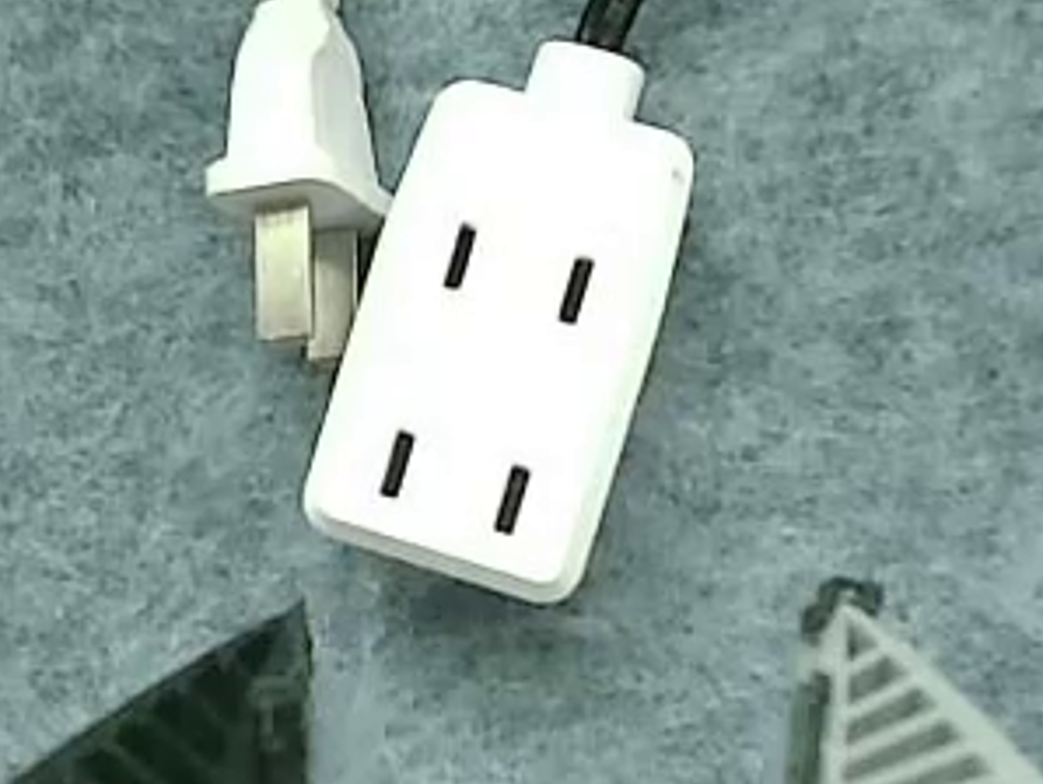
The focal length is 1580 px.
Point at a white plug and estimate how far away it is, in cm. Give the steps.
Pixel: (516, 292)
Edges: (433, 567), (589, 52)
Size in pixels = sqrt((589 - 433)^2 + (567 - 52)^2) = 538 px
Actual size ≈ 5.6 cm
Distance = focal length * actual size / size in pixels = 1580 * 5.6 / 538 = 16.4 cm
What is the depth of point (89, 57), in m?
0.19
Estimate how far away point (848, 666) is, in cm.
12.0
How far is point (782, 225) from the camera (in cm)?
17.0
